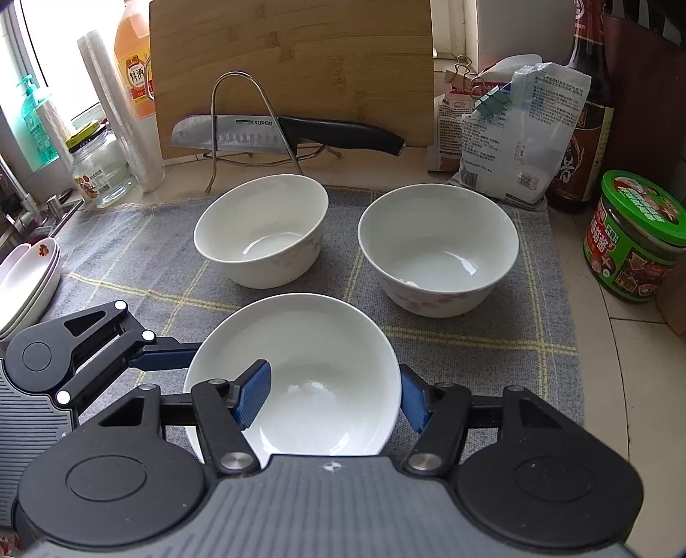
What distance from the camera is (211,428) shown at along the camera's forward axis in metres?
0.067

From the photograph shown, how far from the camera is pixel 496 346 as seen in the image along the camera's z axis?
0.196 metres

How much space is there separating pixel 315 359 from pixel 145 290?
224 millimetres

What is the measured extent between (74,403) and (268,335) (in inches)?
4.36

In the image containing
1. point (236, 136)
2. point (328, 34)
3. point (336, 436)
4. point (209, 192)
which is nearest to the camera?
point (336, 436)

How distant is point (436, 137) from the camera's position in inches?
12.02

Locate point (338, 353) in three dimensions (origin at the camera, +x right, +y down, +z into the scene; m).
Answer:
(0.004, 0.030, 0.164)

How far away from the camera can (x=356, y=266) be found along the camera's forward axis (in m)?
0.262

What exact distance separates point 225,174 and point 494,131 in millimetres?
354

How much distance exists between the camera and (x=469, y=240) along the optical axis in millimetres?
232

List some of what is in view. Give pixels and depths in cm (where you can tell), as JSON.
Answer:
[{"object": "green-lidded jar", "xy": [635, 241]}, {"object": "dark sauce bottle", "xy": [588, 107]}, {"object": "wire rack", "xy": [279, 135]}, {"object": "grey checked mat", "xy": [536, 326], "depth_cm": 19.7}, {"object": "bamboo board", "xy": [292, 56], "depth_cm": 26.5}, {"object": "glass jar", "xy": [99, 172]}]

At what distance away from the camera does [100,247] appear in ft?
1.165

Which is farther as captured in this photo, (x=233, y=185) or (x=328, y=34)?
(x=233, y=185)

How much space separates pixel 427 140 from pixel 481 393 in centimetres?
23.8

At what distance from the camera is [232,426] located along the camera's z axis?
0.226ft

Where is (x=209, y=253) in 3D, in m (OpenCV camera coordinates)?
(-0.097, -0.032, 0.240)

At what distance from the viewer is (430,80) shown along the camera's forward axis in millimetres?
247

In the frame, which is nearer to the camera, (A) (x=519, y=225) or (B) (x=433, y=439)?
(B) (x=433, y=439)
